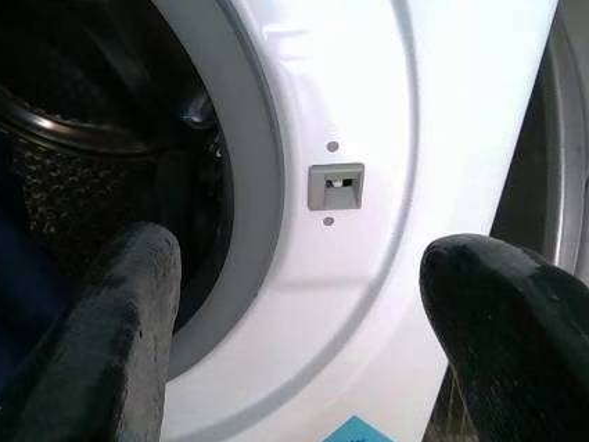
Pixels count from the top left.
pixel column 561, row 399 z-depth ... 64 mm
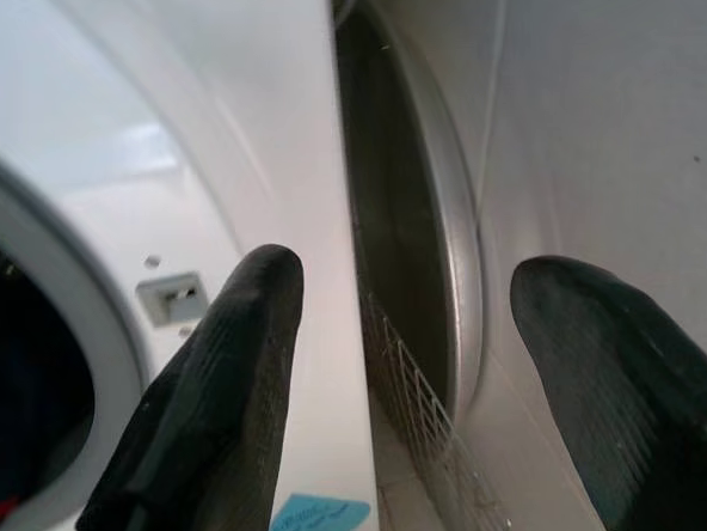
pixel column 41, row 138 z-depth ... 167 mm
